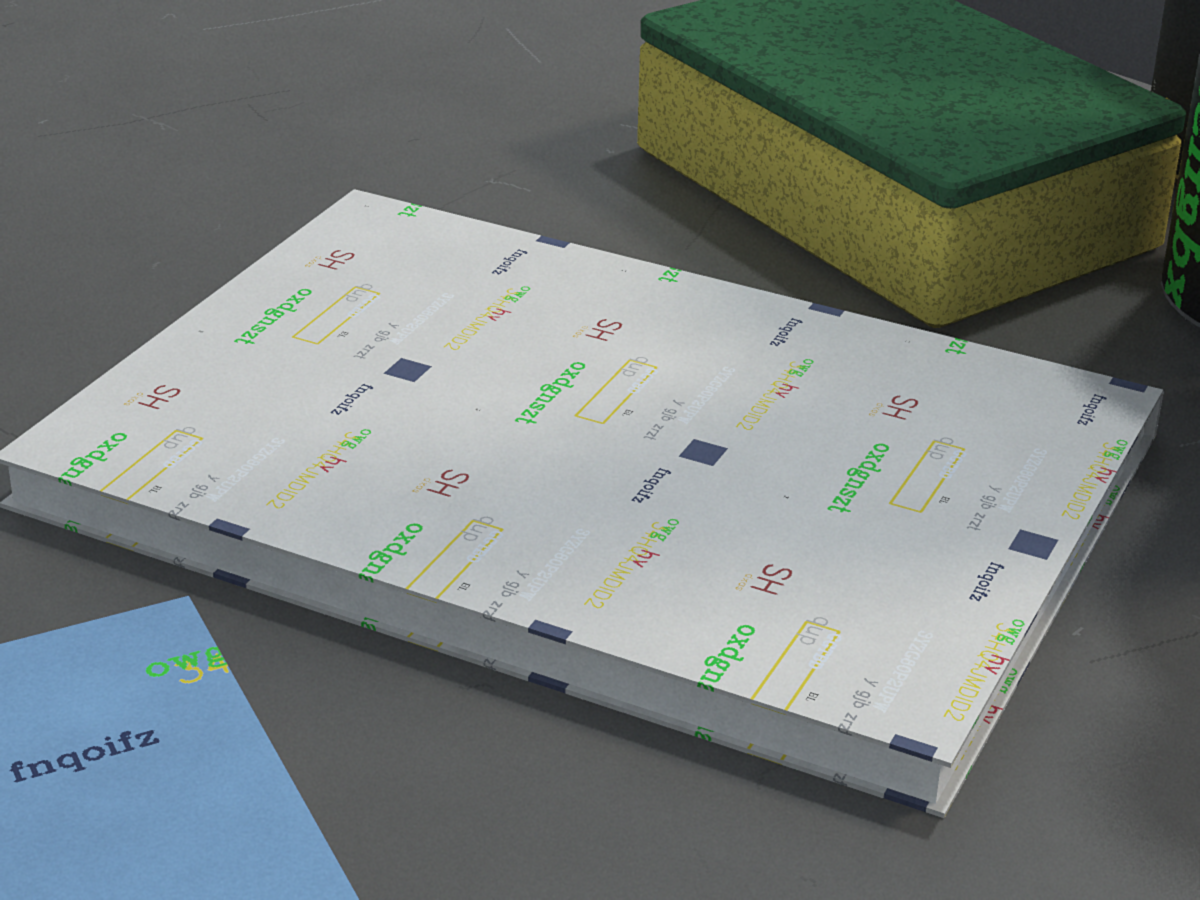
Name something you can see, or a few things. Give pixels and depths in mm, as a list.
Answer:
- sponge (911, 143): 484 mm

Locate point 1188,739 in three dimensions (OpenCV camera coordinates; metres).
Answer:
(0.097, 0.048, 0.375)

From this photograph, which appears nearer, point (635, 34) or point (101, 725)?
point (101, 725)

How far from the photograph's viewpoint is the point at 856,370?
451 millimetres

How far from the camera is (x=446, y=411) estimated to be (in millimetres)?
435

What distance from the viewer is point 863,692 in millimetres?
366

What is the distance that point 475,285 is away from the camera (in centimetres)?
47.8

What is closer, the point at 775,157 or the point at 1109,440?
the point at 1109,440

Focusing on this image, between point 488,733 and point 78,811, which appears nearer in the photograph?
point 78,811

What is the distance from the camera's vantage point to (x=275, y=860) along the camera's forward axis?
31.7 centimetres

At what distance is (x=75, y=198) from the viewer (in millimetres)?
533

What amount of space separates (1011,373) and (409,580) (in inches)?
5.31

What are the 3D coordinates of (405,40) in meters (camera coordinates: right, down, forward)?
(-0.052, -0.111, 0.616)

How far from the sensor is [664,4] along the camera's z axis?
0.641 meters

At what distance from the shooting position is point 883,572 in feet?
1.291

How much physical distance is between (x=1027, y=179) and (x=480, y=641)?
16.9 cm

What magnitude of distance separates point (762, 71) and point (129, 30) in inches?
7.72

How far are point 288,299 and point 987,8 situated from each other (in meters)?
2.588
